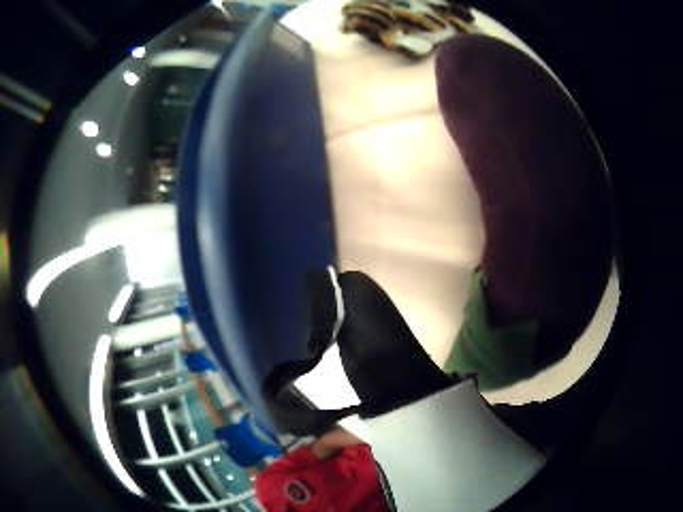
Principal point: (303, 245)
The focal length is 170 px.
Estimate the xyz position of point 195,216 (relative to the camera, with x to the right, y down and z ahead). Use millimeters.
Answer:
(-170, -45, 230)

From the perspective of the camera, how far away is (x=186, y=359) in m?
1.387

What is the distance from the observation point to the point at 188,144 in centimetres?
21.8

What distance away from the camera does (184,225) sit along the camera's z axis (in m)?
0.219

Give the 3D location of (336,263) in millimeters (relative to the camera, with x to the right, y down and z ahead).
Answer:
(27, 15, 135)

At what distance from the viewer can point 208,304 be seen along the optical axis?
0.226 m

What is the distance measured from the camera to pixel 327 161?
13.7cm

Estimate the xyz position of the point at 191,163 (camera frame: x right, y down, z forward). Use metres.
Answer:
(-0.188, -0.137, 0.224)

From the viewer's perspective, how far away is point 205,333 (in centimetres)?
18.1

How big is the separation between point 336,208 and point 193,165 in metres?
0.252

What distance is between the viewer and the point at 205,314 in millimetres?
225

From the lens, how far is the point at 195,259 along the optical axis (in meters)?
0.225

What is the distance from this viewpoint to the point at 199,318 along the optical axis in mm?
209
